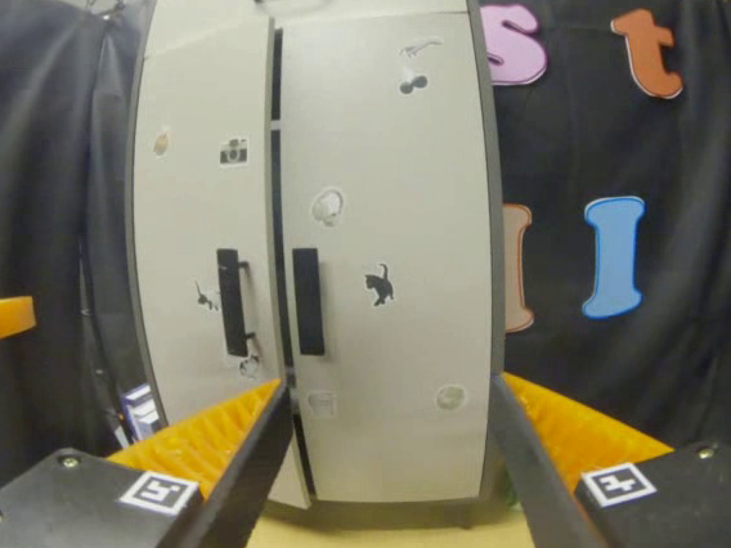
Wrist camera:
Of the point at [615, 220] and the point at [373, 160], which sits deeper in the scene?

point at [615, 220]

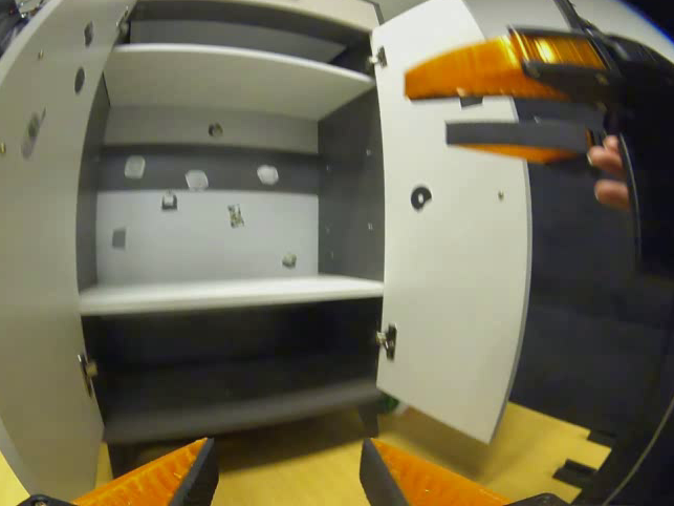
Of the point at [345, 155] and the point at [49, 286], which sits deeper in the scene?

point at [345, 155]

